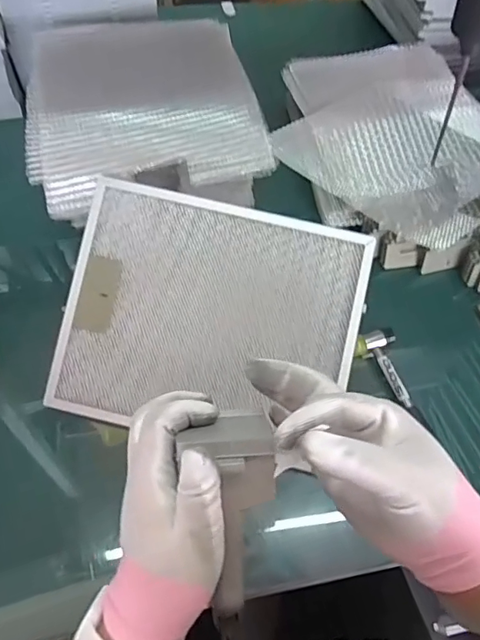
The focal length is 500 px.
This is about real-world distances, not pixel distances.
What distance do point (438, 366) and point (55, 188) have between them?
30.97 inches

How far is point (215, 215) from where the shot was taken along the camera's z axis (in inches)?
23.65

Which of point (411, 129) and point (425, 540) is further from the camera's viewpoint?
point (411, 129)

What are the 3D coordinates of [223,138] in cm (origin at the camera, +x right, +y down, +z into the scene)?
(-2.0, -22.5, 62.2)

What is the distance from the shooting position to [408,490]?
0.263 meters

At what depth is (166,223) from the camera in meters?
0.601

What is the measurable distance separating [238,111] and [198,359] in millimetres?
320

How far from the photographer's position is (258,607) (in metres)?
0.719

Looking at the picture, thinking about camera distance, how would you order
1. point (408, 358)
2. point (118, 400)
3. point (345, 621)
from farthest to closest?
point (408, 358) → point (345, 621) → point (118, 400)

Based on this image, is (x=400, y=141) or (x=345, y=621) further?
(x=400, y=141)

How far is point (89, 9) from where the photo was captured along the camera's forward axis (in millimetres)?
831

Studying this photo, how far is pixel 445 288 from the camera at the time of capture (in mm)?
939

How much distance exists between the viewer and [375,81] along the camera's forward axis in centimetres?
86.7

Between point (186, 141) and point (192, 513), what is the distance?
0.477 meters

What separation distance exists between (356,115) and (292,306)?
1.327ft

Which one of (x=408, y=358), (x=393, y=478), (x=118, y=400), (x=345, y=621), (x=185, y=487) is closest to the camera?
(x=393, y=478)

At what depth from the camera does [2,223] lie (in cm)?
98.7

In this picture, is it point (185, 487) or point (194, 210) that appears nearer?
point (185, 487)

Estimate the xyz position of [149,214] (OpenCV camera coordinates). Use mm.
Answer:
(-108, -126, 600)

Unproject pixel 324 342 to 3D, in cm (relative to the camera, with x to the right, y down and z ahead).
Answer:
(9.7, 2.6, 58.0)

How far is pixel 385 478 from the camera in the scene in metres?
0.262

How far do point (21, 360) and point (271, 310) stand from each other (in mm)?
701

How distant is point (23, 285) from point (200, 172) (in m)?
0.605
